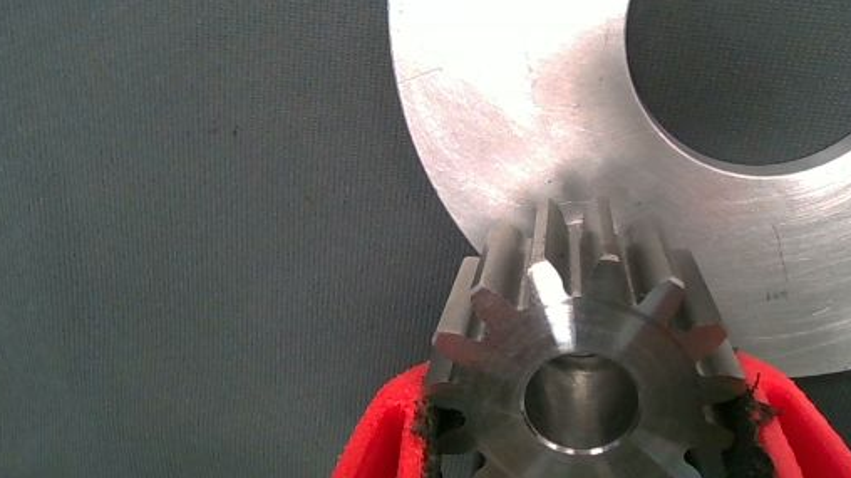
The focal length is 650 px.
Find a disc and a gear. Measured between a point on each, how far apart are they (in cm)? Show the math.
Disc: at (535, 94), depth ≈ 11.7 cm
Gear: at (577, 371), depth ≈ 8.8 cm
Gap in the image plane ≈ 4.4 cm
Depth gap = 11.7 − 8.8 = 2.9 cm
Straight-line distance = √(gap in the image plane² + depth gap²) = √(4.4² + 2.9²) = 5.3 cm
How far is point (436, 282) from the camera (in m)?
0.139
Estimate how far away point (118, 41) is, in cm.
12.9
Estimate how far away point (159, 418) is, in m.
0.162
